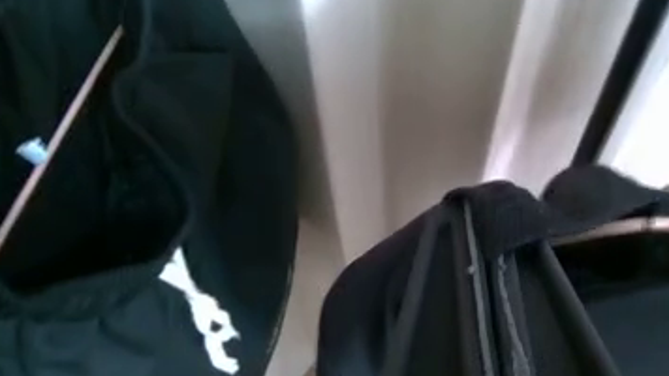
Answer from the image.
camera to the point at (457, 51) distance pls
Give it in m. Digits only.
0.609
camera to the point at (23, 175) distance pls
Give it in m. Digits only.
0.340
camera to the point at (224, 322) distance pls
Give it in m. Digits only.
0.417
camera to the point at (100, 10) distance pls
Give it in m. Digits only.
0.373
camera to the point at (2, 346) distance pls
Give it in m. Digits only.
0.289
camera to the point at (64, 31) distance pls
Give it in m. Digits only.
0.370
